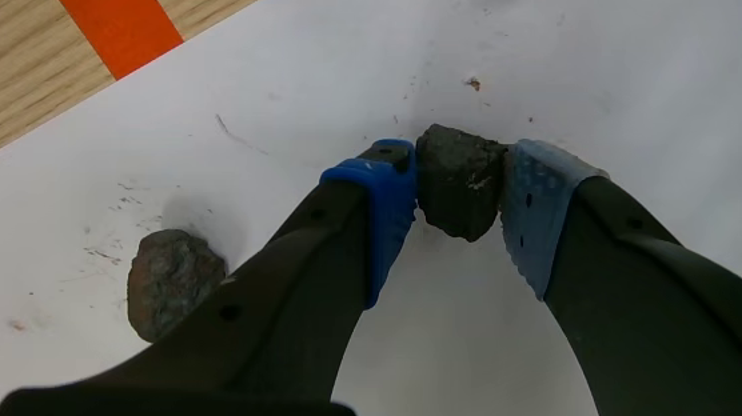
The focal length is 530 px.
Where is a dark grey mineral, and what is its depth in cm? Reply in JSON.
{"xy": [461, 179], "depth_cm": 12.5}
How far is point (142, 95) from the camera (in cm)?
12.3
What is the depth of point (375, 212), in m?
0.114
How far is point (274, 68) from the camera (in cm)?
12.0
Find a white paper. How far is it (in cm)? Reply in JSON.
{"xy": [610, 27], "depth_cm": 11.4}
